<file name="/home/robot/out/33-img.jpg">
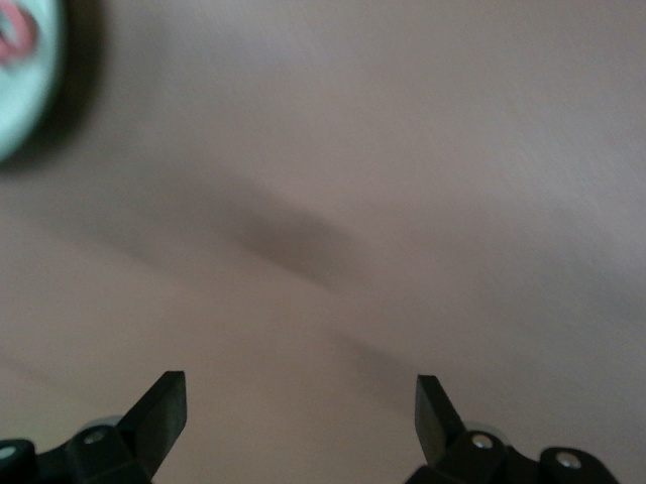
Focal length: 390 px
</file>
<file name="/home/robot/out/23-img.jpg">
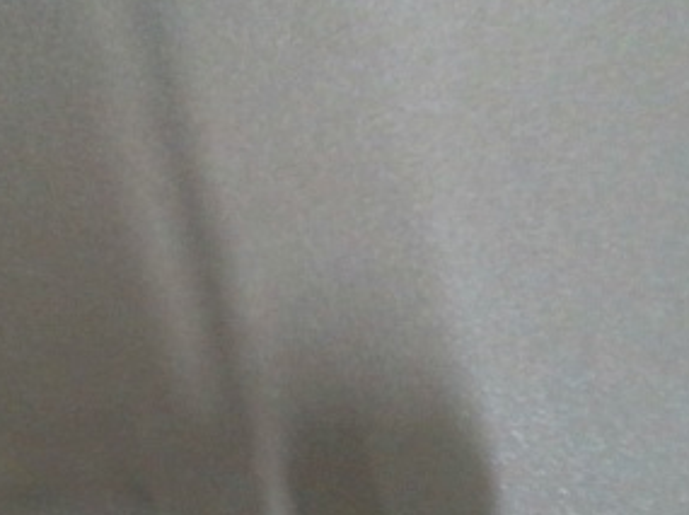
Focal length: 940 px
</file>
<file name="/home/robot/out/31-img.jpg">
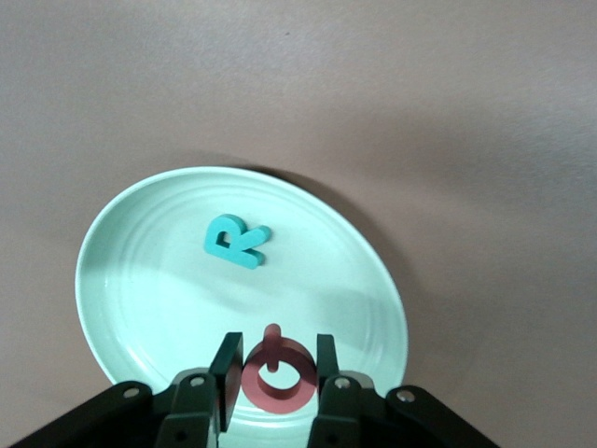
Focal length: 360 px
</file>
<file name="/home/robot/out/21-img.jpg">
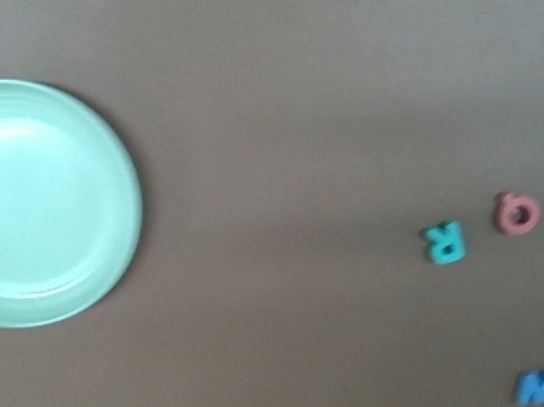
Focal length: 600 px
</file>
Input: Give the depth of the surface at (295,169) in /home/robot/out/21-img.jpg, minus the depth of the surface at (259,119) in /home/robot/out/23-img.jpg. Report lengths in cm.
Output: 35.8 cm.
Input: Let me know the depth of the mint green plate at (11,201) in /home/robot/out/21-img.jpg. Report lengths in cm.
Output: About 46.1 cm.
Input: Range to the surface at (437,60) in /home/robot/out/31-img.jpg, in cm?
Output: About 16.6 cm.
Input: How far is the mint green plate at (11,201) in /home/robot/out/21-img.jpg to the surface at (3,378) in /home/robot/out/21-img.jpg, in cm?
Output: About 16.2 cm.
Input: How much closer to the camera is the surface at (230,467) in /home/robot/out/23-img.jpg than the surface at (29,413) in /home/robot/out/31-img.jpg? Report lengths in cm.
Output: 16.8 cm.
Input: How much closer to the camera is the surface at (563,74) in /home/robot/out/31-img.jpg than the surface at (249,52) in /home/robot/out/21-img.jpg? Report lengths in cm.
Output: 31.1 cm.
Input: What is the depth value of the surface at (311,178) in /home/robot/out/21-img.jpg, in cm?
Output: About 50.0 cm.
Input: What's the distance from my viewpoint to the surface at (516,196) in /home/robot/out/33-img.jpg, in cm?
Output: About 21.7 cm.
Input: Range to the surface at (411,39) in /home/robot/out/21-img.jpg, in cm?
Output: About 48.8 cm.
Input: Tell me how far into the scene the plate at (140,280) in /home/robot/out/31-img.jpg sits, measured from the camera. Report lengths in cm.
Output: About 23.1 cm.
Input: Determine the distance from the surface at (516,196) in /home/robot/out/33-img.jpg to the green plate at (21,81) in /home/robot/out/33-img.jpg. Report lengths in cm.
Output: About 28.9 cm.
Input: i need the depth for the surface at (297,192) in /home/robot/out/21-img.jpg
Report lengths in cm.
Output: About 50.1 cm.
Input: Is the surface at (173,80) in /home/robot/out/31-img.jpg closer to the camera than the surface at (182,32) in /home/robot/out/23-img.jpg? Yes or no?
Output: No.
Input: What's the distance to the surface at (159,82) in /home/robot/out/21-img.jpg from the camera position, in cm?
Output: About 46.4 cm.
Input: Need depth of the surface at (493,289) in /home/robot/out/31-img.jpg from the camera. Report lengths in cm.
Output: About 19.9 cm.
